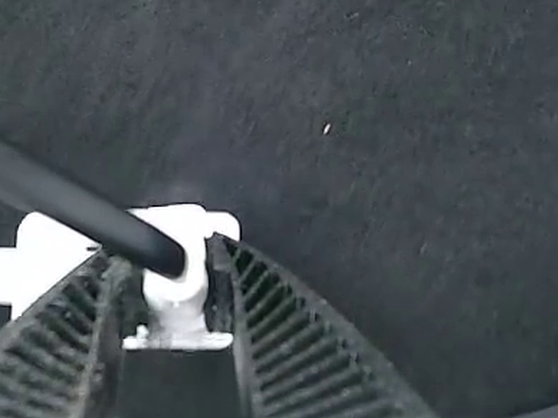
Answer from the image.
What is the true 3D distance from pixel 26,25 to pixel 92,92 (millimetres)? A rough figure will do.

24 millimetres.

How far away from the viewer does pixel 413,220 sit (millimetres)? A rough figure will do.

178 millimetres.

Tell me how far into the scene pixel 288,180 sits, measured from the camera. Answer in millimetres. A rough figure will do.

171 millimetres.

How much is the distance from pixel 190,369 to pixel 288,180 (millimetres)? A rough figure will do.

54 millimetres.

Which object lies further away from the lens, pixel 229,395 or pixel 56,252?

Pixel 229,395.

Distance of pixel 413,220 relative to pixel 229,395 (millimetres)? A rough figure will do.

66 millimetres.

